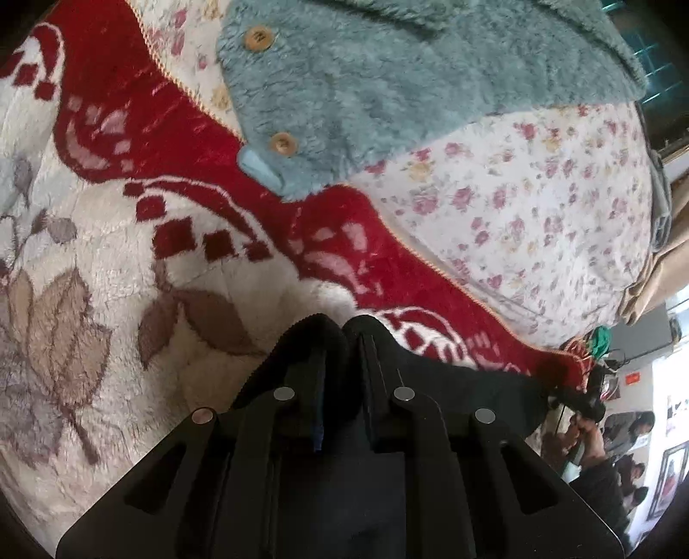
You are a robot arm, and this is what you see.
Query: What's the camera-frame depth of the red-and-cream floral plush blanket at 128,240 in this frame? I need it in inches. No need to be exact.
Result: 5
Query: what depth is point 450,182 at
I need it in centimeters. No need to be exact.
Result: 27
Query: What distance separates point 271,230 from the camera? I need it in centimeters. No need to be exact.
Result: 20
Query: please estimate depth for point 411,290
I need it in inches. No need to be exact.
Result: 11
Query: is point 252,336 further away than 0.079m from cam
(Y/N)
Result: Y
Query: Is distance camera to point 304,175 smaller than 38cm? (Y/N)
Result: Y
